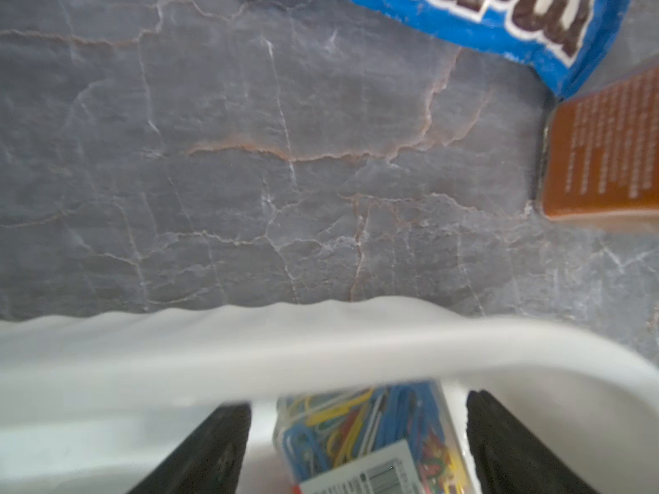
In this image, the blue candy packet at [552, 29] sits on the gripper's right.
The vertical component of the blue candy packet at [552, 29]'s offset from the gripper axis, in the wrist image, is 10.5 cm up.
To be level with the blue candy packet at [552, 29], the gripper must still advance 4.7 cm.
